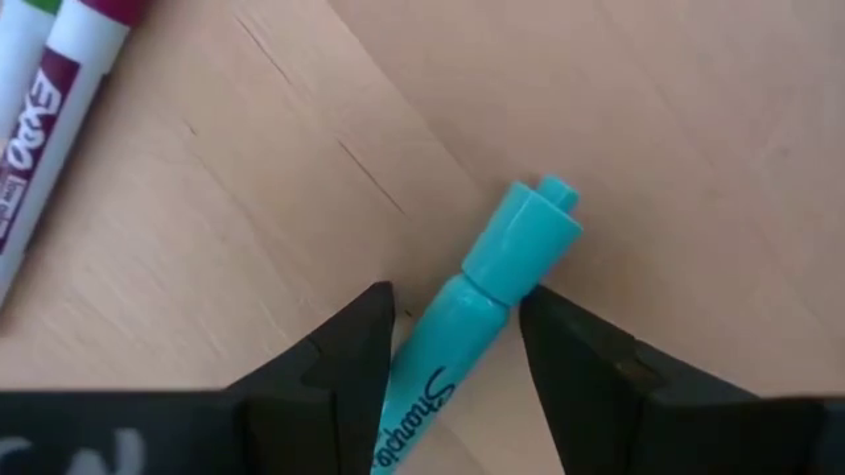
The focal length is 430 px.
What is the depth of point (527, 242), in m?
0.080
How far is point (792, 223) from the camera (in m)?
0.091
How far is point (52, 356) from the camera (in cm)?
9.0
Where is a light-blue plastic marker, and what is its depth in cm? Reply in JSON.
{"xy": [532, 231], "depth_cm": 8.0}
